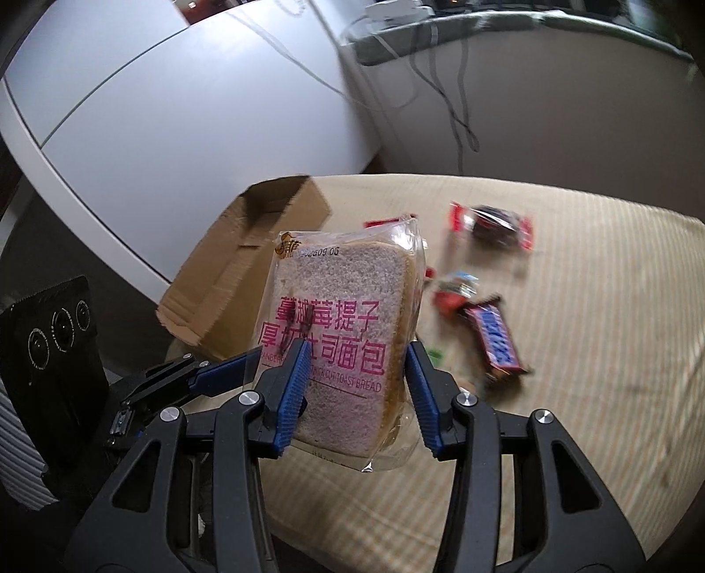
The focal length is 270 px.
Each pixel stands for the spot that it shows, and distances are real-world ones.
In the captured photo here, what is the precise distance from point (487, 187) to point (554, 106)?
0.334 meters

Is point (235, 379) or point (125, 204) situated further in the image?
point (125, 204)

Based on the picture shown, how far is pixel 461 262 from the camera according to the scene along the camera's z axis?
0.240 metres

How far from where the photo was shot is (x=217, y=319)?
0.241 m

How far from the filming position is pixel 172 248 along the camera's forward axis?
1.177ft

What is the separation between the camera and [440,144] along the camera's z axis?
1.973 ft

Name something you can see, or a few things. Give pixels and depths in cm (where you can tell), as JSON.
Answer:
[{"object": "toast bread", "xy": [334, 344], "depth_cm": 11.2}, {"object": "red-ended wrapper", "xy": [491, 227], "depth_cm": 21.5}, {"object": "desk", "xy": [594, 396]}]

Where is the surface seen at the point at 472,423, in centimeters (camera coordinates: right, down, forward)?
(3.3, 4.1, 6.3)

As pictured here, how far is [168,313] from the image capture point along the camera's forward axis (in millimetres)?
331

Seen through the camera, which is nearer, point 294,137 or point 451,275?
point 451,275

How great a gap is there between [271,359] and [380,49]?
64.0 centimetres

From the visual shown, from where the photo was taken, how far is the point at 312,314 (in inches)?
4.84

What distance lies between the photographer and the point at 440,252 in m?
0.257

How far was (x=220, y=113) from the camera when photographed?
357mm

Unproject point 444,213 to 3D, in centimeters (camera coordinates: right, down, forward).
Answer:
(10.0, -7.2, 28.4)

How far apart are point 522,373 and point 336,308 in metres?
0.140

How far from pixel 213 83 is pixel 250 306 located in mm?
383

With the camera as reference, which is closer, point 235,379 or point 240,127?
point 235,379
